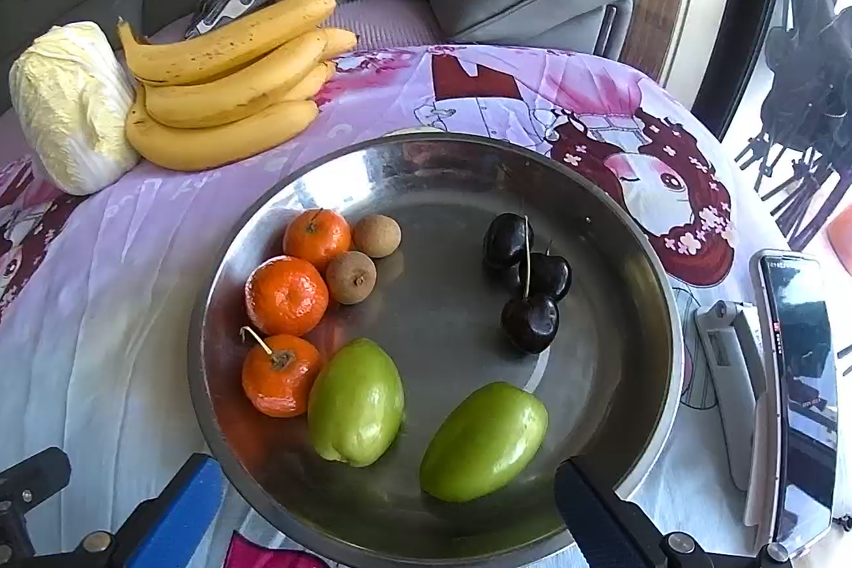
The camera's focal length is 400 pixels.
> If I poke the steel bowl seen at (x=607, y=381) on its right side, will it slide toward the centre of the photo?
Yes
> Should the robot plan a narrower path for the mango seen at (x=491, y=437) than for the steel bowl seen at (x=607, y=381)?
Yes
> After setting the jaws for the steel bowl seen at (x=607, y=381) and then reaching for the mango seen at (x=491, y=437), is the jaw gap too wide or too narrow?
Too wide
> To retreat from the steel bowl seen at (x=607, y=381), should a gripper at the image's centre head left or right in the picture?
Left
